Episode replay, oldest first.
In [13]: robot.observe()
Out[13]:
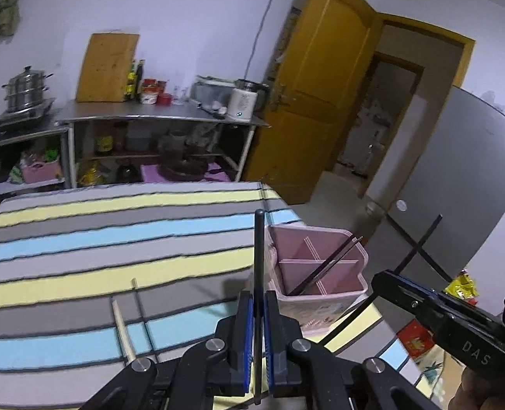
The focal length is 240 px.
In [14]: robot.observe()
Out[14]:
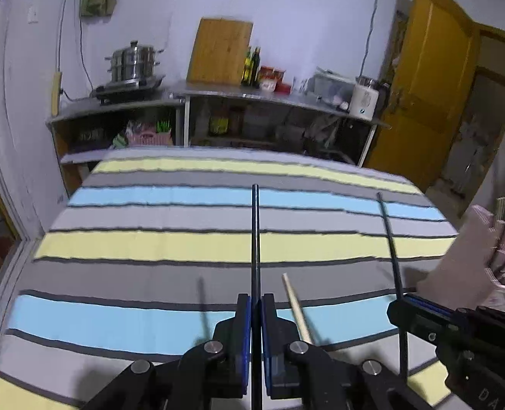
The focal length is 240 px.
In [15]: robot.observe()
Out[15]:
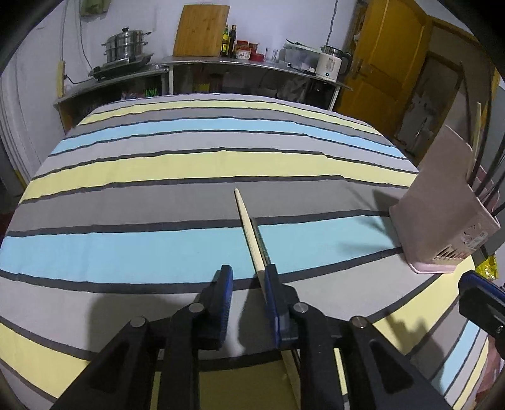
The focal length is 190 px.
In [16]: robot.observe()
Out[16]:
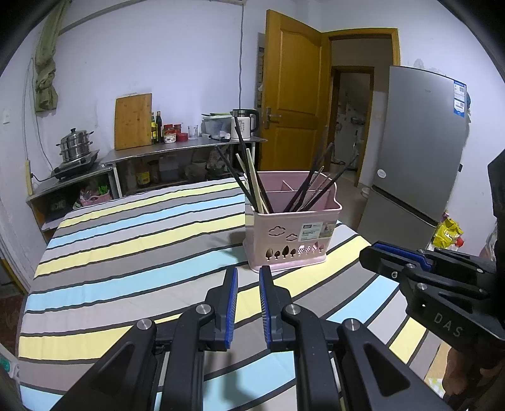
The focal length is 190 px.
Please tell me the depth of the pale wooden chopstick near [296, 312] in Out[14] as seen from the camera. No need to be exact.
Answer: Maybe 205 millimetres.
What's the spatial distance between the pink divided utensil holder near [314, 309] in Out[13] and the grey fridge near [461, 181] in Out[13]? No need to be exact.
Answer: They're about 968 millimetres apart.
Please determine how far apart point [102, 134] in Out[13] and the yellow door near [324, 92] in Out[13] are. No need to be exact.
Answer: 1513 millimetres or so.
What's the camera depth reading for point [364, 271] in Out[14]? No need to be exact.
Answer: 258 millimetres.
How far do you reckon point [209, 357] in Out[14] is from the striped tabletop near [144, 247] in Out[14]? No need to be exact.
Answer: Roughly 206 millimetres.
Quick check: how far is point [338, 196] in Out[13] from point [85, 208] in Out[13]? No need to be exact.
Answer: I'd say 2697 millimetres.
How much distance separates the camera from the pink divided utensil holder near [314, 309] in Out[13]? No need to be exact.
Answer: Its depth is about 274 millimetres.
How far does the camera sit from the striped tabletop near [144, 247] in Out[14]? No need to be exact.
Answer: Around 243 millimetres.
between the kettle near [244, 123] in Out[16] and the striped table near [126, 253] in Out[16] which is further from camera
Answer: The kettle is farther.
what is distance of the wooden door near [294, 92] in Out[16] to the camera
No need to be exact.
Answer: Roughly 1398 millimetres from the viewpoint.
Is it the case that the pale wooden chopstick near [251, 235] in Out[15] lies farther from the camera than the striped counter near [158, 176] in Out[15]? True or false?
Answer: false
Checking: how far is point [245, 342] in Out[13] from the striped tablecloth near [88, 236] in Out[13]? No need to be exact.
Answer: Around 415 millimetres.
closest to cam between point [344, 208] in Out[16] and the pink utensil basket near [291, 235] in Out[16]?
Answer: the pink utensil basket near [291, 235] in Out[16]
